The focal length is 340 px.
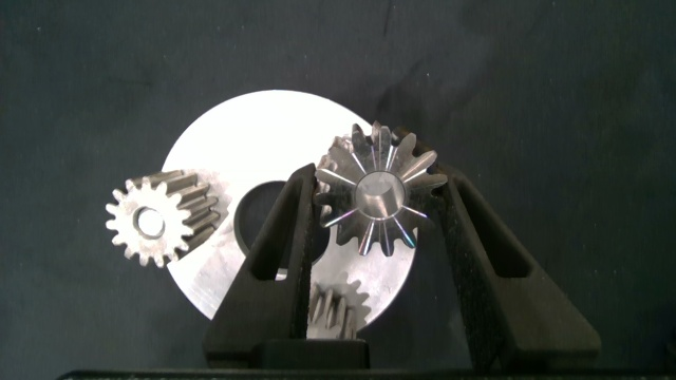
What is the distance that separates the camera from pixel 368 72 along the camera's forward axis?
0.165 meters

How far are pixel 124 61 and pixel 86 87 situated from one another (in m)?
0.026

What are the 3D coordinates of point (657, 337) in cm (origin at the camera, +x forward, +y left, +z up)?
(17.8, -16.4, -7.7)

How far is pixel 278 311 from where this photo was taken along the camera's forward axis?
69 mm

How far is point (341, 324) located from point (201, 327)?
0.089m

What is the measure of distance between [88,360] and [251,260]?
210 millimetres

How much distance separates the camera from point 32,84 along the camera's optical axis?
0.182 metres

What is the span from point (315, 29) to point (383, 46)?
0.112 ft

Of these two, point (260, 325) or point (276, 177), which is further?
point (276, 177)

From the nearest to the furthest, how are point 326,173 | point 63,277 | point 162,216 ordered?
point 326,173 < point 162,216 < point 63,277

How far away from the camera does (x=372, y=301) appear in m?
0.179

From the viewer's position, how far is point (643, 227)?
0.551 feet

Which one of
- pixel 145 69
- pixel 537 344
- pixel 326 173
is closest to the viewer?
pixel 537 344

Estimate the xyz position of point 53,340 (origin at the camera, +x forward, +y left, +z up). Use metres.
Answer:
(0.212, 0.180, -0.093)

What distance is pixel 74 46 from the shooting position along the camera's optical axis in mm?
176

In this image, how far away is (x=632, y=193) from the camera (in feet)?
0.543

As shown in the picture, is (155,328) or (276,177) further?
(155,328)

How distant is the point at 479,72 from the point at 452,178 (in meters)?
0.081

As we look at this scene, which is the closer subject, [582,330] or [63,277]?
[582,330]

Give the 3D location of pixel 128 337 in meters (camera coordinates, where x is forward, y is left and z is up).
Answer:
(0.206, 0.130, -0.089)

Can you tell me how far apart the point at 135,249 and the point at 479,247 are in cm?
14.7

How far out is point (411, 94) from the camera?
0.543ft

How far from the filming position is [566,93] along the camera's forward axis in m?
0.160
